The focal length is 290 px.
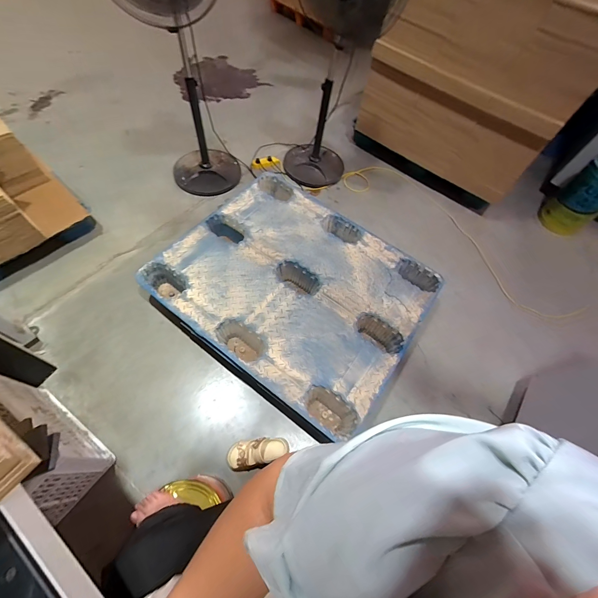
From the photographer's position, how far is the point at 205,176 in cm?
181.0

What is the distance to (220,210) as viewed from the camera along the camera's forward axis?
1.56 m

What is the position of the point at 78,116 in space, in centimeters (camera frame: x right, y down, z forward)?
(-143.1, -118.1, 191.1)

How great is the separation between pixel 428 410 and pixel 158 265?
1.38 metres

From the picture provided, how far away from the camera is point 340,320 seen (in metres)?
1.30

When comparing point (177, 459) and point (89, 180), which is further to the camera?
point (89, 180)

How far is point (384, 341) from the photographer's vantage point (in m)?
1.36

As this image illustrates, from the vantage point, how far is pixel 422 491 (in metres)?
0.15

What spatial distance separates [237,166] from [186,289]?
96.2 centimetres

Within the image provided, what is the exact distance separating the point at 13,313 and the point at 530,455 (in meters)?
1.74

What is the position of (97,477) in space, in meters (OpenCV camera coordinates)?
(-0.715, 0.633, 1.046)

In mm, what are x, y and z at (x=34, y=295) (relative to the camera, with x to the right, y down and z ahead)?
(-1191, -14, 1329)

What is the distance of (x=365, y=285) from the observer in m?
1.40

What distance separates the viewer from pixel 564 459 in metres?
0.16

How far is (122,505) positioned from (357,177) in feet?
7.00

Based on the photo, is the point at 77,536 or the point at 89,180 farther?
the point at 89,180

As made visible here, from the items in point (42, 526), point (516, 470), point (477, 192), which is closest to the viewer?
point (516, 470)

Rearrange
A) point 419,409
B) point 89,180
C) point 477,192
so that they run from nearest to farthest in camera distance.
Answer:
point 419,409, point 477,192, point 89,180

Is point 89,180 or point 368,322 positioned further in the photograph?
point 89,180

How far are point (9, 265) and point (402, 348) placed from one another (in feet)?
5.73

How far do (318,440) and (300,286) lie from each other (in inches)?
28.01

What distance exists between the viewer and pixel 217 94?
89.20 inches

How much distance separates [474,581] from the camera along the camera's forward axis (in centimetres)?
13.4
